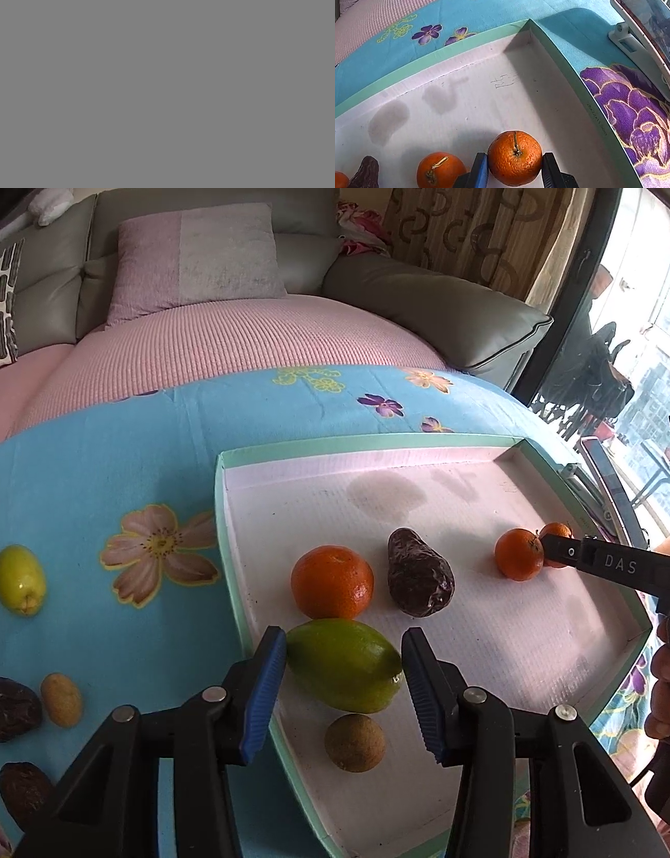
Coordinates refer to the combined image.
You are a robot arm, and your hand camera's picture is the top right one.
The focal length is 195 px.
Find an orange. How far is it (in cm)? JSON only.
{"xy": [515, 158], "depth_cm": 11.0}
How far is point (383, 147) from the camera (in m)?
0.157
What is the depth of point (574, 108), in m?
0.147
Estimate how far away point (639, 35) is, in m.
0.137
